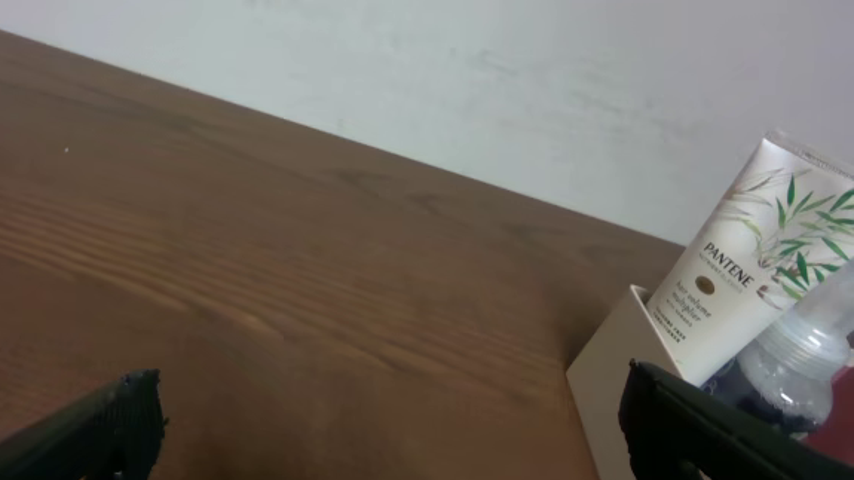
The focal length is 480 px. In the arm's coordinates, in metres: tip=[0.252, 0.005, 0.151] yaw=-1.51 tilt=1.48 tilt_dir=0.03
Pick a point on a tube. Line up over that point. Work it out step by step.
Tube: pixel (773, 242)
Where the gripper would land: below the image
Error right in the image ≈ 0.210 m
Error up in the image ≈ 0.140 m
Image right, in the arm's axes = (cos(yaw), sin(yaw)) = (cos(-1.51), sin(-1.51)) = (0.061, -0.998)
Image up, in the arm's axes = (-sin(yaw), cos(yaw)) = (0.998, 0.061)
Move = error right × image right + error up × image up = 0.210 × (0.061, -0.998) + 0.140 × (0.998, 0.061) = (0.153, -0.201) m
Goal = tip + move = (0.252, 0.005) + (0.153, -0.201) = (0.405, -0.196) m
Distance to move = √(0.153² + (-0.201)²) = 0.253 m
Lined up before the move (within 0.02 m)? 0.253 ≥ 0.02, so no
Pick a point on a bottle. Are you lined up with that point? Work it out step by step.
Bottle: pixel (773, 382)
Where the gripper would land: below the image
Error right in the image ≈ 0.246 m
Error up in the image ≈ 0.112 m
Image right, in the arm's axes = (cos(yaw), sin(yaw)) = (cos(-1.51), sin(-1.51)) = (0.061, -0.998)
Image up, in the arm's axes = (-sin(yaw), cos(yaw)) = (0.998, 0.061)
Move = error right × image right + error up × image up = 0.246 × (0.061, -0.998) + 0.112 × (0.998, 0.061) = (0.127, -0.239) m
Goal = tip + move = (0.252, 0.005) + (0.127, -0.239) = (0.379, -0.234) m
Distance to move = √(0.127² + (-0.239)²) = 0.271 m
Lined up (within 0.02 m)? 0.271 ≥ 0.02, so no
